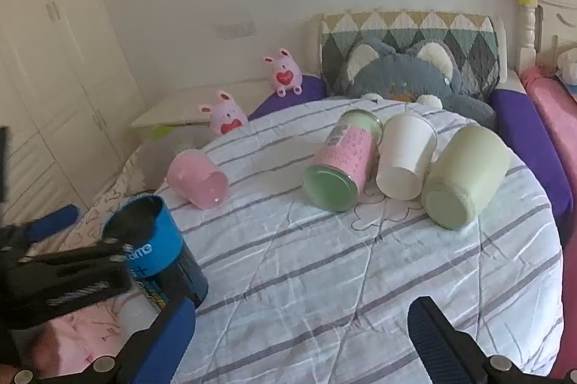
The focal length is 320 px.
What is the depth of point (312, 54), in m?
1.079
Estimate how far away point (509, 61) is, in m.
0.924
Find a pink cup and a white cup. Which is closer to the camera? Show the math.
Pink cup: at (193, 175), depth ~ 37.7 cm
White cup: at (408, 141), depth ~ 32.4 cm
Compare the depths: 32.4 < 37.7
Answer: white cup
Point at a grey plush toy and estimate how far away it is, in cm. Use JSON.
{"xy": [375, 67], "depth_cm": 90.8}
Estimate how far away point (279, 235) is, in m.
0.341
